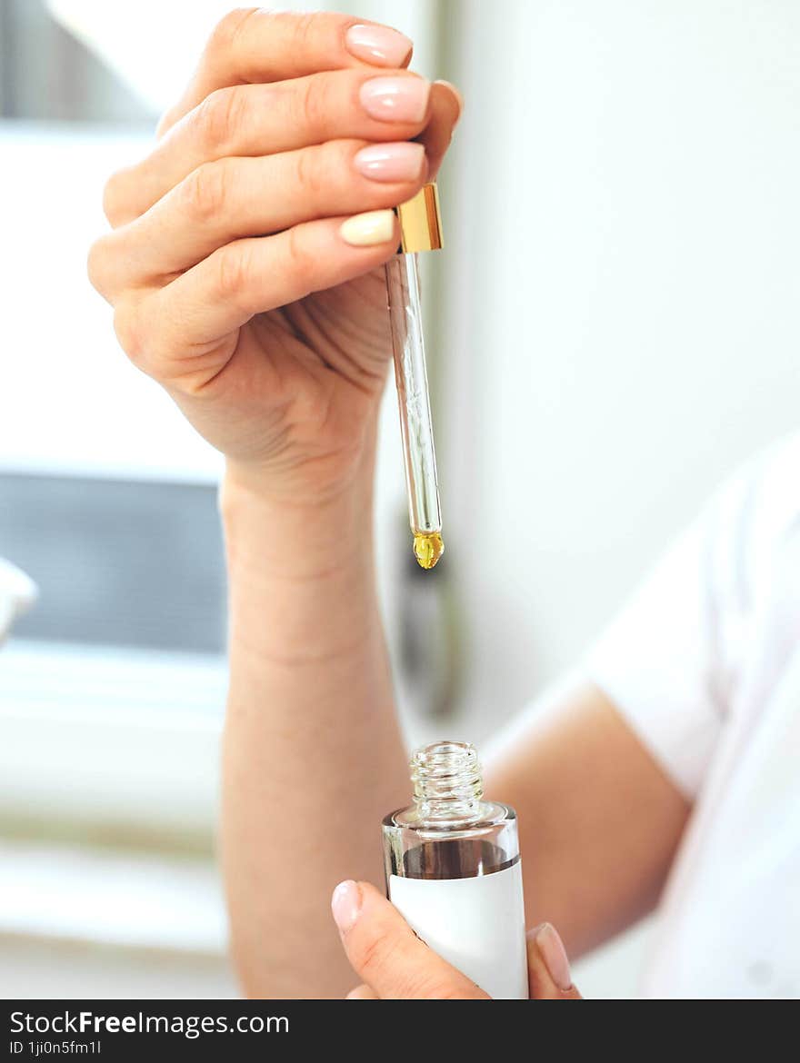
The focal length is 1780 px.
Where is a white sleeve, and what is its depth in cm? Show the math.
Pixel: (680, 642)
Edges: (657, 760), (750, 467)
Size in the image = √((750 − 657)² + (760 − 467)²) = 307 px
Physical size ≈ 11.1 cm
Depth = focal length × physical size / size in the image = 1780 × 11.1 / 307 = 64.4 cm
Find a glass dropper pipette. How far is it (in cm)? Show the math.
Pixel: (415, 371)
Edges: (412, 199), (421, 566)
Size in the image = √((421 − 412)² + (566 − 199)²) = 367 px
Physical size ≈ 8.4 cm
Depth = focal length × physical size / size in the image = 1780 × 8.4 / 367 = 40.7 cm
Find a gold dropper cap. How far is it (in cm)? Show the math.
Pixel: (421, 221)
Edges: (417, 250), (429, 182)
Size in the image = √((429 − 417)² + (250 − 182)²) = 69 px
Physical size ≈ 1.5 cm
Depth = focal length × physical size / size in the image = 1780 × 1.5 / 69 = 38.7 cm
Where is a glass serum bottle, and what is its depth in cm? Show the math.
Pixel: (460, 869)
Edges: (425, 746), (495, 998)
Size in the image = √((495 − 425)² + (998 − 746)²) = 262 px
Physical size ≈ 5.5 cm
Depth = focal length × physical size / size in the image = 1780 × 5.5 / 262 = 37.4 cm
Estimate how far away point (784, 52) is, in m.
0.730
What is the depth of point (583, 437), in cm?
79.0
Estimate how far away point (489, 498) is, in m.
0.814
